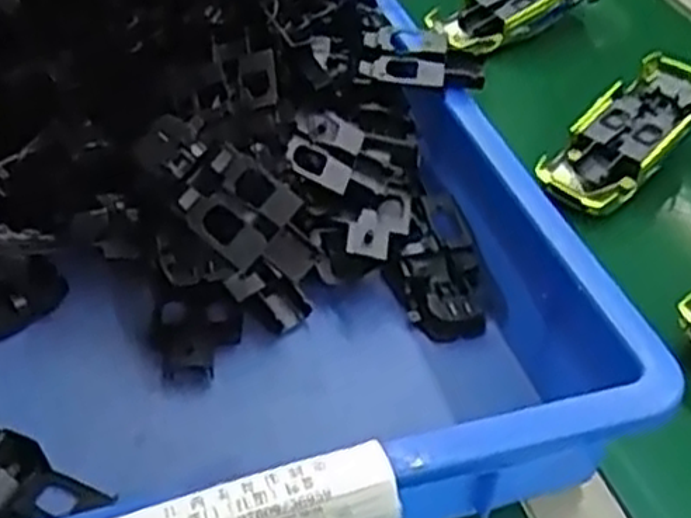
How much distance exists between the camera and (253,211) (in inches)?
17.21

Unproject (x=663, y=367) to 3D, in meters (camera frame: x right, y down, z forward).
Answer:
(0.124, 0.042, 0.370)

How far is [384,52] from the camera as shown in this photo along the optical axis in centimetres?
51.1

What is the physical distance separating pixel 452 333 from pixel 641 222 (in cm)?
21.5

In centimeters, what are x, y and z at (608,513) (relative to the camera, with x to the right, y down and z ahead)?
(11.5, 11.1, 41.4)

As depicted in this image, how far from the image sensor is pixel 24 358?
442 millimetres

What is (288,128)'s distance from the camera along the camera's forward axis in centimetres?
46.6

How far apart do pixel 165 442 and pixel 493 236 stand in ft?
0.64

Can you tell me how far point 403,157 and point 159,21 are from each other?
0.15 metres

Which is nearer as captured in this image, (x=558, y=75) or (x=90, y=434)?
(x=90, y=434)

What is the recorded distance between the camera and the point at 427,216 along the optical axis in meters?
0.50

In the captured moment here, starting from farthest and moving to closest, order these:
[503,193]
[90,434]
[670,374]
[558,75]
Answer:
[558,75], [503,193], [90,434], [670,374]

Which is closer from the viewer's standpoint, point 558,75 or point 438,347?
point 438,347

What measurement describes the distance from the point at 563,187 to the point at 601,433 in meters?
0.24

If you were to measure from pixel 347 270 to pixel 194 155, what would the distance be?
99 mm

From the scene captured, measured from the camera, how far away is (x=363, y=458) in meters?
0.33

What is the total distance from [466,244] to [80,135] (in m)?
0.21

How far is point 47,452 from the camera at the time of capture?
1.309ft

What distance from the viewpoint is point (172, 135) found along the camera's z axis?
0.44 metres

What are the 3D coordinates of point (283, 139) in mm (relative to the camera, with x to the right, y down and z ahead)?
(-31, -59, 457)

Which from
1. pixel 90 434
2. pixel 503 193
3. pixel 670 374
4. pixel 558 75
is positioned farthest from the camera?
pixel 558 75

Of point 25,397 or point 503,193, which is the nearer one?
point 25,397

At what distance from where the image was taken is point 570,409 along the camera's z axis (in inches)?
13.91
